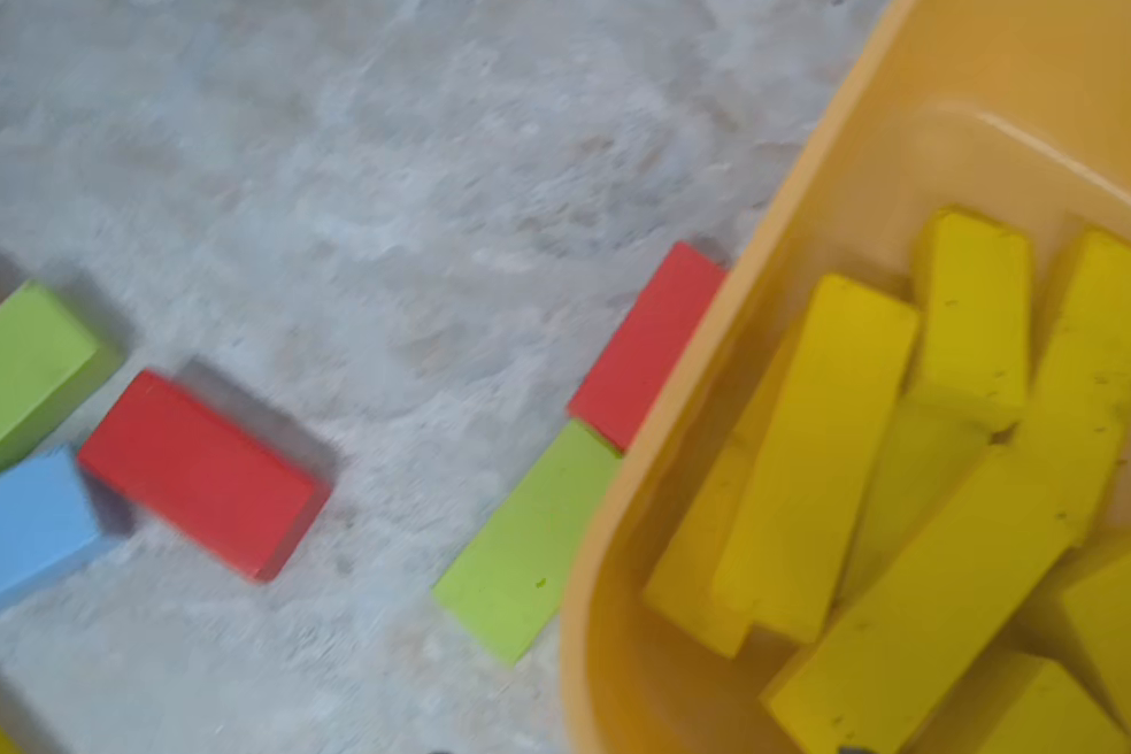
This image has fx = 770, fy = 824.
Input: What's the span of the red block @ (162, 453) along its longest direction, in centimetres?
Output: 6 centimetres.
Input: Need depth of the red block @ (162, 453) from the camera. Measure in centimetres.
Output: 22 centimetres.
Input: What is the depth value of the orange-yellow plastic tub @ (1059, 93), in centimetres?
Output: 25 centimetres.
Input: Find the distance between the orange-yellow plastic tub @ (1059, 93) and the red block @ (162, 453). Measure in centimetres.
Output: 29 centimetres.
